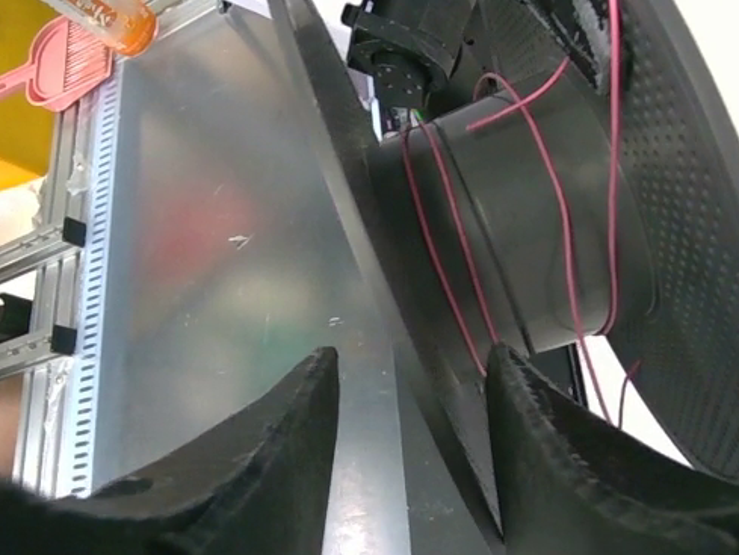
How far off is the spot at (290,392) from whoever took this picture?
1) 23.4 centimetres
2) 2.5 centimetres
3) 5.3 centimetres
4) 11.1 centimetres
4
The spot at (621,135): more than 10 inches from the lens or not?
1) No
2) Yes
1
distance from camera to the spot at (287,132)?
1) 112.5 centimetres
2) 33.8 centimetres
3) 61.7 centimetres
3
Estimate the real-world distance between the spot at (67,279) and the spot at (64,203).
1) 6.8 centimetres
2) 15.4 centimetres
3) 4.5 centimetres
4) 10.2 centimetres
4
